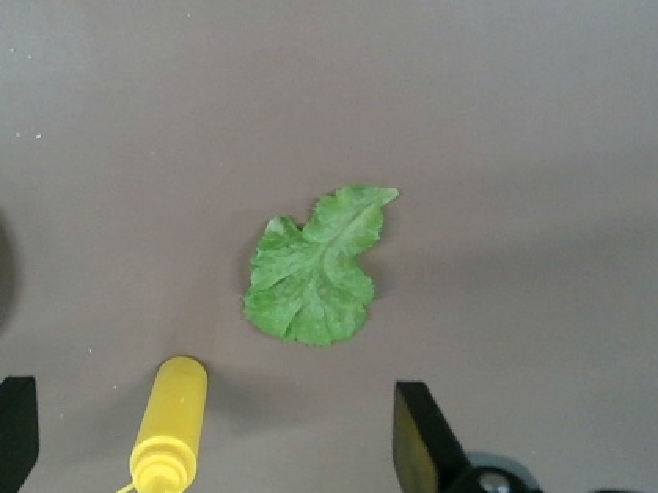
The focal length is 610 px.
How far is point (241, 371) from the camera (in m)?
0.566
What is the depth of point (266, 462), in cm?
58.0
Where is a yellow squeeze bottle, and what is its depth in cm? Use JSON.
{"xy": [165, 452], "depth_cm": 42.2}
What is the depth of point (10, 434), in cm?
13.4
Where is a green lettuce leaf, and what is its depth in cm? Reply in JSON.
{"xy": [311, 292], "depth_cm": 54.4}
